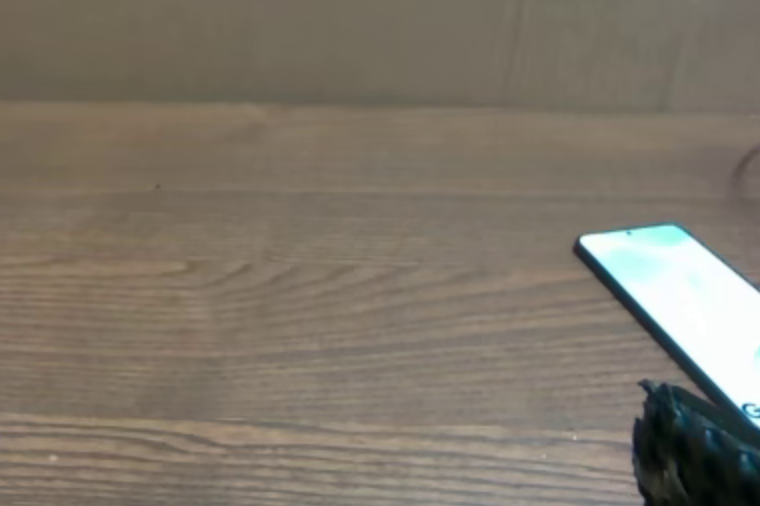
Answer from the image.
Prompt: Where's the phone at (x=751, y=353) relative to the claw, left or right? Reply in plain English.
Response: With the gripper as reference, the phone at (x=751, y=353) sits to the right.

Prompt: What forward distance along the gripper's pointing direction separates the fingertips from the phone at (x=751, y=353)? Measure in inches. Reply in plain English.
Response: Moving straight along its axis, the tool tip reaches the level of the phone at (x=751, y=353) after 7.3 in.

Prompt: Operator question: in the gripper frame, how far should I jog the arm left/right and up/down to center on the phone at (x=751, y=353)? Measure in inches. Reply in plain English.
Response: To line the gripper up with the phone at (x=751, y=353) in its own frame, it should move 9.1 in to the right and 5.6 in down.

